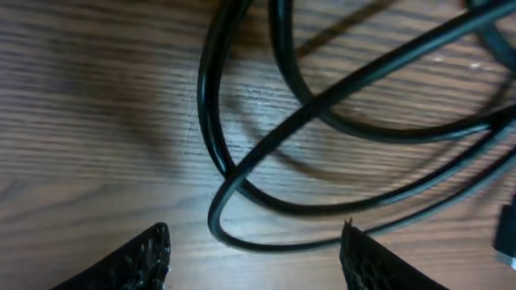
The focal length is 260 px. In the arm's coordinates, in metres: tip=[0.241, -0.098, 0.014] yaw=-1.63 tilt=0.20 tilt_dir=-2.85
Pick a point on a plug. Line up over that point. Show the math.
Plug: pixel (504, 245)
Where the gripper would land: (253, 190)
Error right in the image ≈ 0.116 m
Error up in the image ≈ -0.024 m
Image right, in the arm's axes = (cos(yaw), sin(yaw)) = (cos(-1.63), sin(-1.63)) = (-0.059, -0.998)
Image up, in the arm's axes = (-sin(yaw), cos(yaw)) = (0.998, -0.059)
Move = error right × image right + error up × image up = 0.116 × (-0.059, -0.998) + (-0.024) × (0.998, -0.059) = (-0.031, -0.114) m
Target = tip + move = (0.241, -0.098) + (-0.031, -0.114) = (0.210, -0.212) m
Length of the move = √((-0.031)² + (-0.114)²) = 0.118 m
Lined up before the move (within 0.02 m)? 0.118 ≥ 0.02, so no
